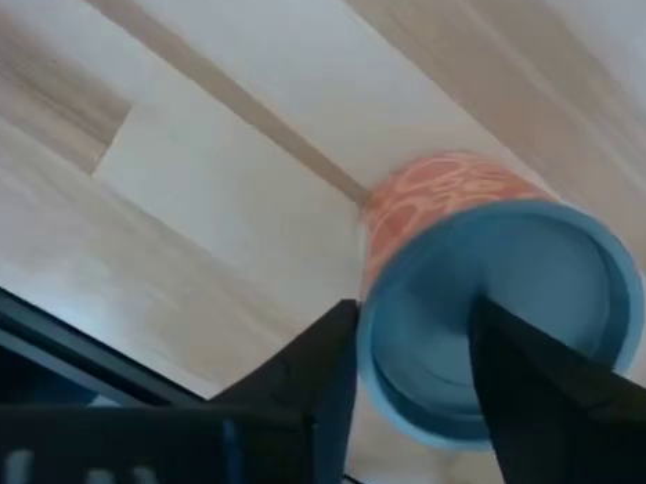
estimated 3D distance, the orange-patterned can at 544,274 to the spot at pixel 439,148 ... 0.058 metres
the orange-patterned can at 544,274 depth ... 0.090 metres
distance to the spot at pixel 439,148 minus distance to the spot at pixel 453,219 ... 0.056 metres
lens-to-spot at pixel 451,107 distance ... 0.130 metres
the spot at pixel 309,118 depth ... 0.136 metres
